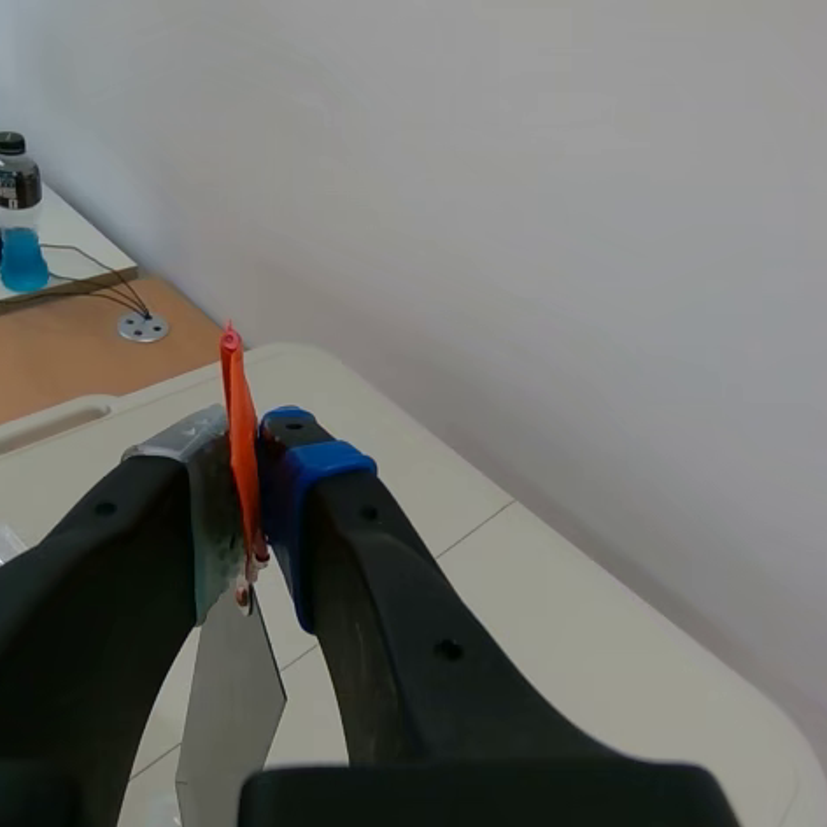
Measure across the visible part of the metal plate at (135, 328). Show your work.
Physical size ≈ 7.4 cm
Opposite edges: (118, 327), (169, 327)
Size in pixels = 169 - 118 = 51 px
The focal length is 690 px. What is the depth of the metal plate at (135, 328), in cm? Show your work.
Depth = focal length · physical size / size in pixels = 690 · 7.4 / 51 = 100.1 cm
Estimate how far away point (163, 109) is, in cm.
96.1
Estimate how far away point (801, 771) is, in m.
0.431
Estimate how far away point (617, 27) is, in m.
0.518
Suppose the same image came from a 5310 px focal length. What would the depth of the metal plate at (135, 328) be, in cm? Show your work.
Depth = focal length · physical size / size in pixels = 5310 · 7.4 / 51 = 770.5 cm
